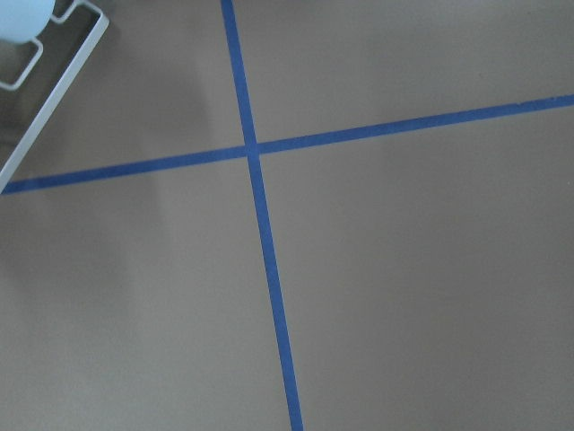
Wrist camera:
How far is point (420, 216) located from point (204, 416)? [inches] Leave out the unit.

9.8

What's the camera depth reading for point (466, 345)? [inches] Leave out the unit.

14.3

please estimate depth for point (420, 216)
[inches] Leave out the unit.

14.0

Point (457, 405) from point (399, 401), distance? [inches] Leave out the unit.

2.0

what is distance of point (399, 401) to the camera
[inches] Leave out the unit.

14.2

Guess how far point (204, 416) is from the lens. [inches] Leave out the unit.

13.9

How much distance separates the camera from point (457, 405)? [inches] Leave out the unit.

14.3

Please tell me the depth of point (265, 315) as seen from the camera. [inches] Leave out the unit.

13.9

